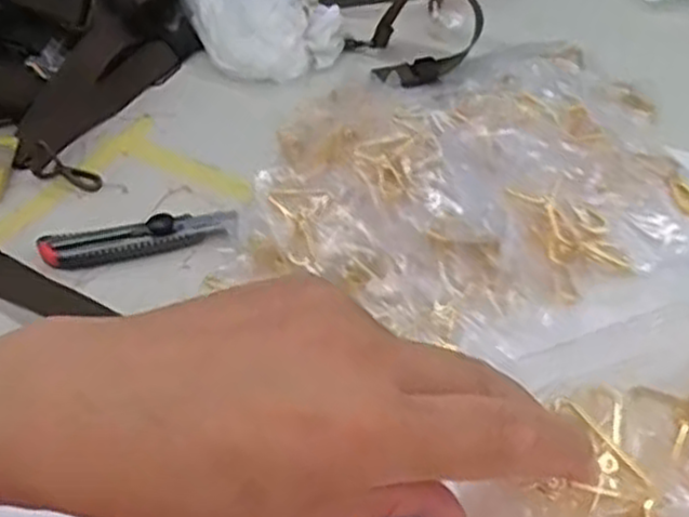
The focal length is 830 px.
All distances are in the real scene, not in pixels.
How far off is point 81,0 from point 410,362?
0.729m

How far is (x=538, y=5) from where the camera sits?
0.924 metres

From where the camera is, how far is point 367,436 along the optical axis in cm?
23.2

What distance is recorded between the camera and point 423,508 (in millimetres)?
280

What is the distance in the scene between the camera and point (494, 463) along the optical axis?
0.248 metres

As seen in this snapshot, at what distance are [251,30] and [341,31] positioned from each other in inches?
3.80

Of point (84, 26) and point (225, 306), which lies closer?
point (225, 306)

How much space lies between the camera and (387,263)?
0.593m

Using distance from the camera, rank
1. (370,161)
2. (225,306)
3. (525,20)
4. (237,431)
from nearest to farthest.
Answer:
(237,431), (225,306), (370,161), (525,20)

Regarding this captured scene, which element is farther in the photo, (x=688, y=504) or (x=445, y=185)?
(x=445, y=185)

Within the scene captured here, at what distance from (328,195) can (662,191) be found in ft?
0.872

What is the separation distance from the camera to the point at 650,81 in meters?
0.829

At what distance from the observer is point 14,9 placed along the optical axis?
0.822m

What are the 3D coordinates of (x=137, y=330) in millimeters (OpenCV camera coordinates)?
(-65, 23, 263)

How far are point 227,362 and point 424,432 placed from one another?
0.059m

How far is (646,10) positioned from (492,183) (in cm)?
39.9

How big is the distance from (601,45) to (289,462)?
75.0cm

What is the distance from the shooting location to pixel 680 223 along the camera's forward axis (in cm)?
64.0

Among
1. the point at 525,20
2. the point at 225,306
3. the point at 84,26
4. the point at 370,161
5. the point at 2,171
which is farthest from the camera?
the point at 525,20

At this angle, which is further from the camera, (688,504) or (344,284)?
(344,284)

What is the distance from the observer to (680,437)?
0.333 meters

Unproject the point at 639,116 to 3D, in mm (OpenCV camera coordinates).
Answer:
(262, -126, 743)

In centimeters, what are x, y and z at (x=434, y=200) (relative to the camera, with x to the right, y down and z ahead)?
(6.5, -4.2, 60.2)
